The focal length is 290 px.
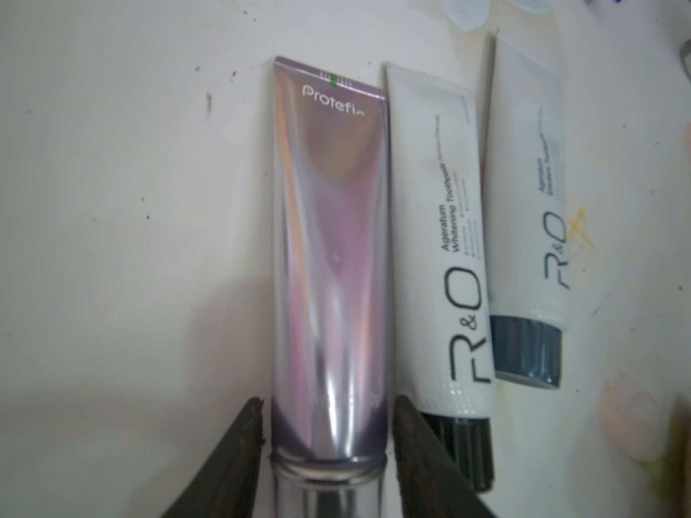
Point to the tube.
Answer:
(328, 268)

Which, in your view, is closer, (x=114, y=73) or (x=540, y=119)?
(x=114, y=73)

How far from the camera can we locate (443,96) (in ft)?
0.444

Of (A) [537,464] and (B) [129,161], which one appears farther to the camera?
(A) [537,464]

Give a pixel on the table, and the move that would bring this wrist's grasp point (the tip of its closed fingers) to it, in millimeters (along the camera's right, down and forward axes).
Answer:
[82, 201], offset (-85, -67, -2)

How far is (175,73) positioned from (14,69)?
51 millimetres

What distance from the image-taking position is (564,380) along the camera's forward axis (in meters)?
0.138

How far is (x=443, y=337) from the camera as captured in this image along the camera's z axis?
10.0 cm

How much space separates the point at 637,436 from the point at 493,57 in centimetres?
18.9

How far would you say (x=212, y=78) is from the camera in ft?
0.368

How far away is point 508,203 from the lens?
12.6cm

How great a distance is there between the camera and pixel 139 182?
0.326 feet

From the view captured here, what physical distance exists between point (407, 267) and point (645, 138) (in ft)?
0.622

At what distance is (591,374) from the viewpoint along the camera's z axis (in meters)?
0.143

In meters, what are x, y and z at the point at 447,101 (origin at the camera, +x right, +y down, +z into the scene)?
(0.047, -0.068, 0.135)

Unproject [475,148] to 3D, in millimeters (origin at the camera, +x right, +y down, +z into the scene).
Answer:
(58, -46, 131)

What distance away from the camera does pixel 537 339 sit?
0.358 feet

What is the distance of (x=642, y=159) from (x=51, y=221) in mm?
289

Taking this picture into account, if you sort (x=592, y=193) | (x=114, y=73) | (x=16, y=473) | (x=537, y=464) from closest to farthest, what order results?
(x=16, y=473), (x=114, y=73), (x=537, y=464), (x=592, y=193)
